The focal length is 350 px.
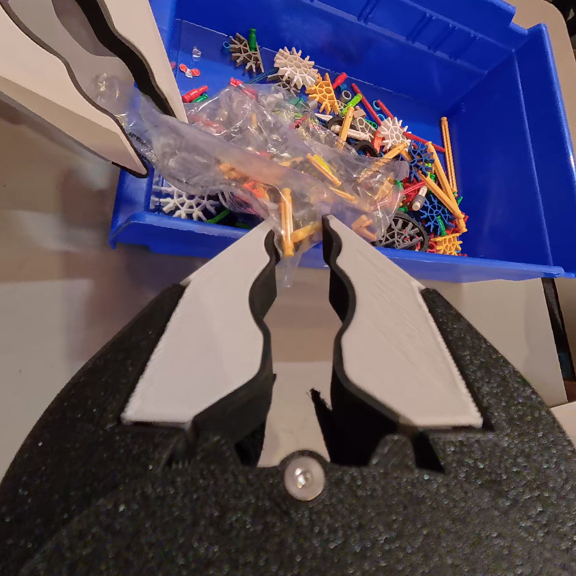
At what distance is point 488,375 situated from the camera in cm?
7.1

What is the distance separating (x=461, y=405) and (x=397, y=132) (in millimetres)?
284

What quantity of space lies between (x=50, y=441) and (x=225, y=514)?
3.5 centimetres

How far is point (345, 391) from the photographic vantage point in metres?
0.073

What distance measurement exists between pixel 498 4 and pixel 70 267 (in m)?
0.351

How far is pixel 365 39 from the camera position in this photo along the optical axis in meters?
0.263

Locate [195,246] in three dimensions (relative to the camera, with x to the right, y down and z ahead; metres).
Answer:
(-0.051, -0.025, 0.196)

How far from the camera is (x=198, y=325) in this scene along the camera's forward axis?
0.278 ft

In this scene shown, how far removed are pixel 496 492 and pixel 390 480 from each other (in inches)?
0.68

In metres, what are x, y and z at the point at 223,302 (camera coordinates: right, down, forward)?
(-0.016, 0.003, 0.091)

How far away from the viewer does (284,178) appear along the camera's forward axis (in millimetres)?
128

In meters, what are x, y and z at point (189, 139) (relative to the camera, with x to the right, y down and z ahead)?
(-0.038, -0.060, 0.134)

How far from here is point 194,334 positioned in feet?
0.271

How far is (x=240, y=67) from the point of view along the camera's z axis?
0.265m

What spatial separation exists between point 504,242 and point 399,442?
0.907 feet

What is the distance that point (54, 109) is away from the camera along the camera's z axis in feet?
0.418

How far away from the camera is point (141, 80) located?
0.485ft
